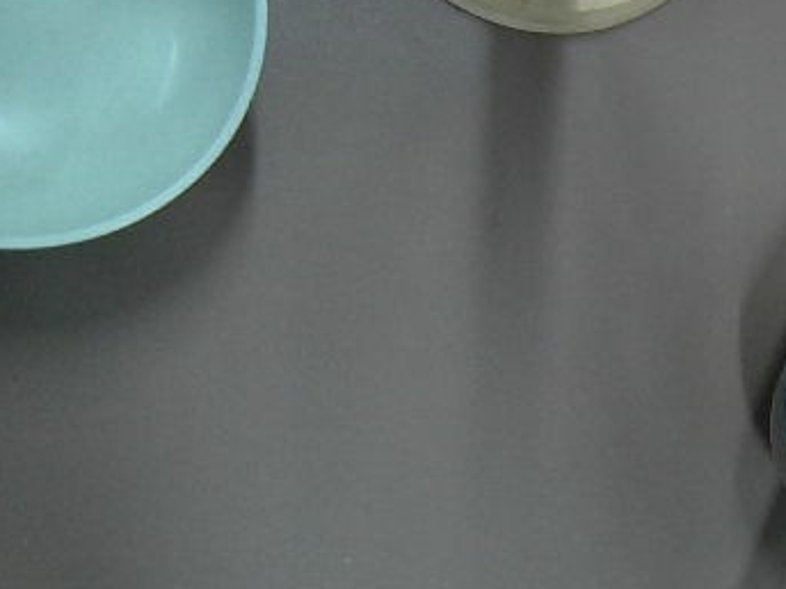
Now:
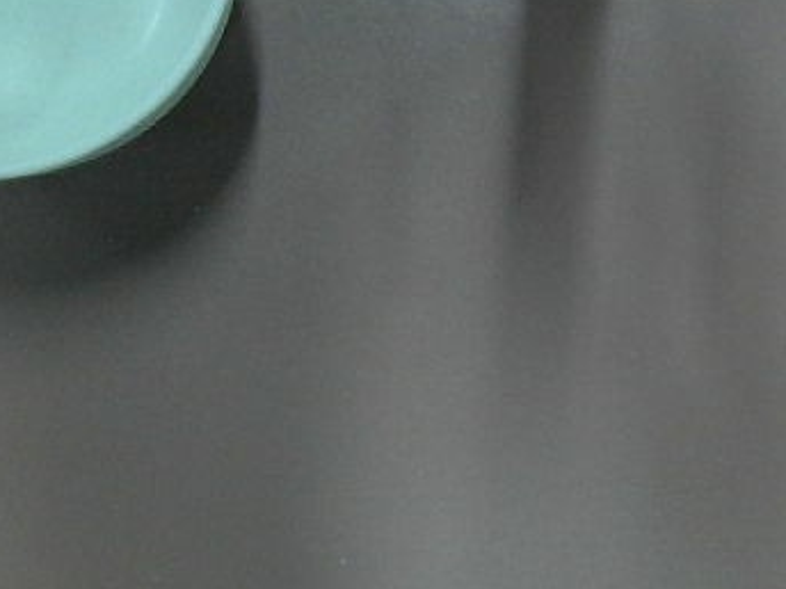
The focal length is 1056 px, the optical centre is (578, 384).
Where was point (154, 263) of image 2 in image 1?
[163, 301]
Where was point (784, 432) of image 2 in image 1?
[718, 425]
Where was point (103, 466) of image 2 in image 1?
[124, 487]
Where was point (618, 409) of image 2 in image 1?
[580, 413]
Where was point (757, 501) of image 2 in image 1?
[697, 484]
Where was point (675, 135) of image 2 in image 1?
[621, 175]
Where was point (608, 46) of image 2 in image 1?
[562, 98]
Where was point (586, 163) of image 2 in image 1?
[546, 200]
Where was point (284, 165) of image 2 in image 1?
[280, 208]
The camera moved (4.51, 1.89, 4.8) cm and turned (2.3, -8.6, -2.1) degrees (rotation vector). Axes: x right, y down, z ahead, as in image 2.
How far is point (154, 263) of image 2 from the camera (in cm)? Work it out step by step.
Same point in image 1: (163, 301)
Lens distortion: small
With the camera's turn undone = (163, 301) rotated by (-2.3, 8.6, 2.1) degrees = (340, 335)
Parallax in x = 340 - 154 = 186 px
Pixels from centre = 340 - 578 = -238 px
Depth = (focal length · move right - pixels from centre · move ahead) / parallax = (1056 · 4.51 - (-238) · 4.8) / 186 = (4762.56 - (-1142.4)) / 186 = 5904.96 / 186 = 31.7 cm
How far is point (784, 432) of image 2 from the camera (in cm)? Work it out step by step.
Same point in image 1: (718, 425)
Lens distortion: small
With the camera's turn undone = (718, 425) rotated by (-2.3, 8.6, 2.1) degrees = (882, 478)
Parallax in x = 882 - 784 = 98 px
Pixels from centre = 882 - 578 = 304 px
Depth = (focal length · move right - pixels from centre · move ahead) / parallax = (1056 · 4.51 - 304 · 4.8) / 98 = (4762.56 - 1459.2) / 98 = 3303.36 / 98 = 33.7 cm
